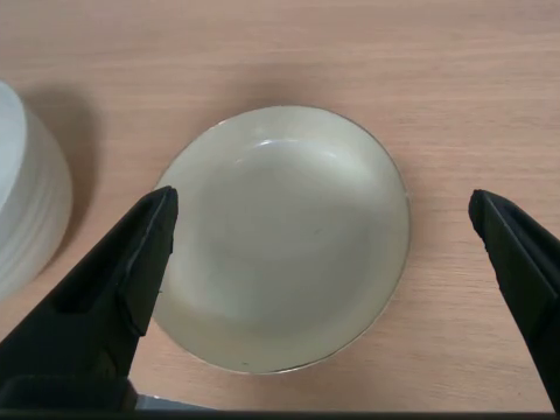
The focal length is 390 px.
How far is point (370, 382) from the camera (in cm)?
18.5
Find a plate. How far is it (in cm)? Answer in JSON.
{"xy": [281, 233], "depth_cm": 22.8}
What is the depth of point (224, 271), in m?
0.224
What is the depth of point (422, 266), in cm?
20.0
